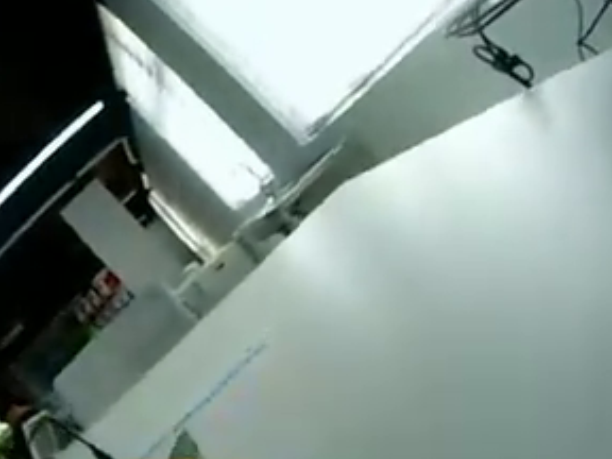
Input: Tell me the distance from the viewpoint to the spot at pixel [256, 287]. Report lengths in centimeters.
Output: 86.1cm
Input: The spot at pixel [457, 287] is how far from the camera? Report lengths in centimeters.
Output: 29.0cm
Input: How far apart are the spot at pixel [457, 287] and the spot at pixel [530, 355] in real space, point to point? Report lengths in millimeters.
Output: 106mm
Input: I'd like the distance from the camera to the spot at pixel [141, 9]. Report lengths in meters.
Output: 2.314m
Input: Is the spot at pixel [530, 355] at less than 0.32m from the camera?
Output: Yes
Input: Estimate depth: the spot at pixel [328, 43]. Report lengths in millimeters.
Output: 1644mm
